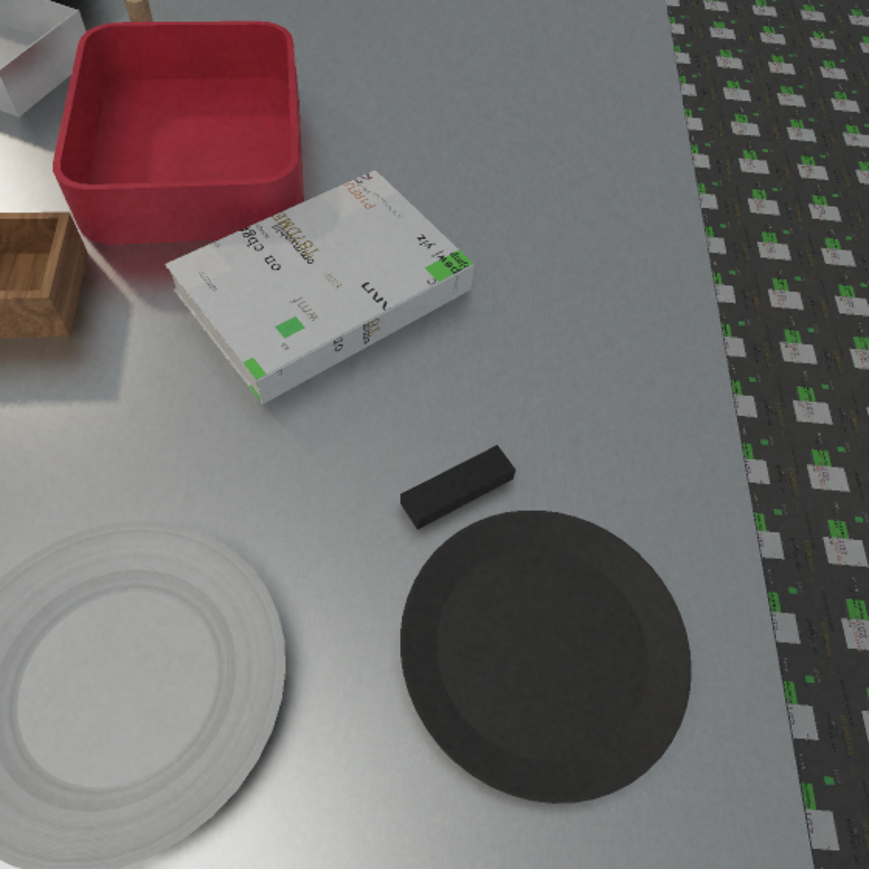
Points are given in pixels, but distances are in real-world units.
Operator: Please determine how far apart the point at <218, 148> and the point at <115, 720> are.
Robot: 20 in
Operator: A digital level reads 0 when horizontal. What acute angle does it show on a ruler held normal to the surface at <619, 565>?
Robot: 64°
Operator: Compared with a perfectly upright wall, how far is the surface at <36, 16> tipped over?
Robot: 0°
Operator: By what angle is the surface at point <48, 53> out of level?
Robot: 90°
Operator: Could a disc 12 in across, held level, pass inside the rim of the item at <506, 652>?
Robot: No
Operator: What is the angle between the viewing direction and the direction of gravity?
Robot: 32°
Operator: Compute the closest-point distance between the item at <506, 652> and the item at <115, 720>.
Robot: 3 in
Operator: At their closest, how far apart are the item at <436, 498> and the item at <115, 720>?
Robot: 4 in
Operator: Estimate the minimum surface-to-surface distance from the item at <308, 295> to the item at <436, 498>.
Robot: 5 in
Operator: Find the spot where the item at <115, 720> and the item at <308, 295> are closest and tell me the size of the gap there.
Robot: 4 in
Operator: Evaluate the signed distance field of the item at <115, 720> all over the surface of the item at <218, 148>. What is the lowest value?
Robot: 11 in
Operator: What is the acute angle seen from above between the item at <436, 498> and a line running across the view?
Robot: 31°
